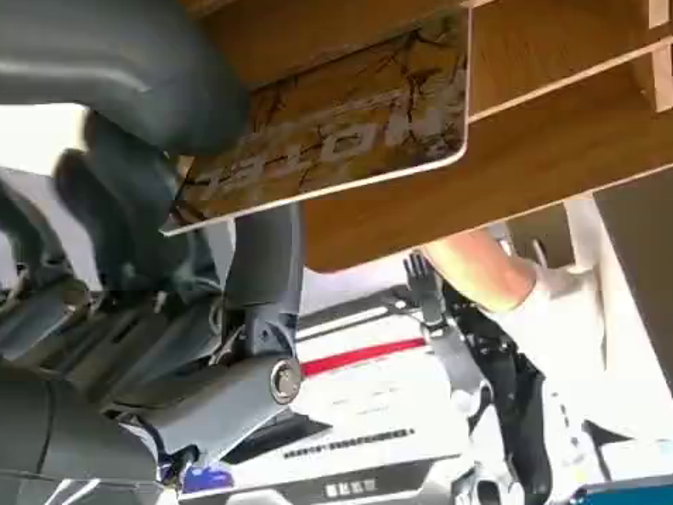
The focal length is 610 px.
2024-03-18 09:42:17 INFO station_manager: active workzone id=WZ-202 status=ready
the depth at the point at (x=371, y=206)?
0.167 m
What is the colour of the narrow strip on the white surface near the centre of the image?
The narrow strip is red.
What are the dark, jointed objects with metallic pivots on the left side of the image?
They are the fingers of a robotic hand.
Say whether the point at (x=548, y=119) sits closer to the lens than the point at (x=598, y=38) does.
No
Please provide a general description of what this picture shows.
The picture shows dark robotic fingers close to the camera beside a brown wooden surface bearing a flat, patterned rectangular item, with a person's arm and another mechanical hand in the background.
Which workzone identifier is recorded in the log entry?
WZ-202
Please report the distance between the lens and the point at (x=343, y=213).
0.169 m
